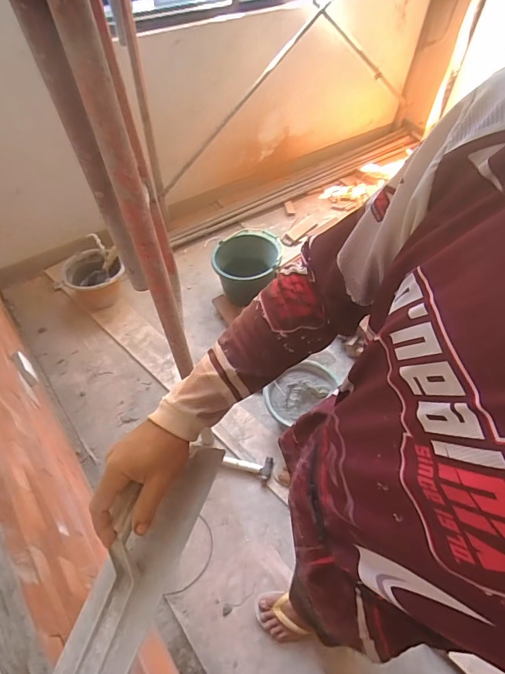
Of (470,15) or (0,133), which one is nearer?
(0,133)

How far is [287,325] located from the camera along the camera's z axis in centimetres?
45.1

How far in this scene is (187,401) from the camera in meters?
0.429

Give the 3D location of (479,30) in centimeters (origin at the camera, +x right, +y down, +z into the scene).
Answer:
(110.2, -148.8, 196.1)

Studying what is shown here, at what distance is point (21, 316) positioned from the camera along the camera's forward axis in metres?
1.714

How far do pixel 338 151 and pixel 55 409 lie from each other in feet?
7.097

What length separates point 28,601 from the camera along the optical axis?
1.460 feet

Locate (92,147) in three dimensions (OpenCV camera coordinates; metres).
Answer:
(-0.225, -0.267, 0.567)

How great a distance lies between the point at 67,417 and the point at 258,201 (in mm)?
1520

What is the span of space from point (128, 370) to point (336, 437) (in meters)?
1.311

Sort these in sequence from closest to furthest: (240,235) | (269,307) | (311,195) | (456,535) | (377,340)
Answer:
(456,535), (377,340), (269,307), (240,235), (311,195)

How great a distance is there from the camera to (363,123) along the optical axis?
2.509m

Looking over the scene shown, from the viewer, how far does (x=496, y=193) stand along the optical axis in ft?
0.773

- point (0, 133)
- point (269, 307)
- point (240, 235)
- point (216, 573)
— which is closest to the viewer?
point (269, 307)

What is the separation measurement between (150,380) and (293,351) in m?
1.215

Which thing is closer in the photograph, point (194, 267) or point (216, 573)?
point (216, 573)

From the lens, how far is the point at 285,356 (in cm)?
46.3

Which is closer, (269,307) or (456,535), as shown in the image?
(456,535)

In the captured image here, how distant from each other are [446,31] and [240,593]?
2710 mm

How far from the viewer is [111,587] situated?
0.422 m

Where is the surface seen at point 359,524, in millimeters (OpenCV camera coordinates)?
(98, 173, 372)

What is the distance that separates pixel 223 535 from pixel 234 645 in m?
0.281

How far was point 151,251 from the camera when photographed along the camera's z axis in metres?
0.701
